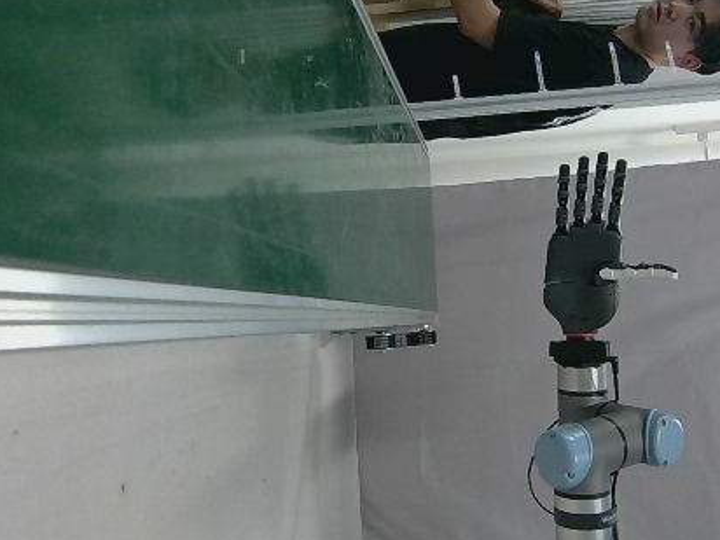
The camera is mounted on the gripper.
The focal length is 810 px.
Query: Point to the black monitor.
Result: Not visible.
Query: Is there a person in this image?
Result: Yep.
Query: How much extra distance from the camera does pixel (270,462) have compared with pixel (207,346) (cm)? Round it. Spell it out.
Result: Twenty centimetres.
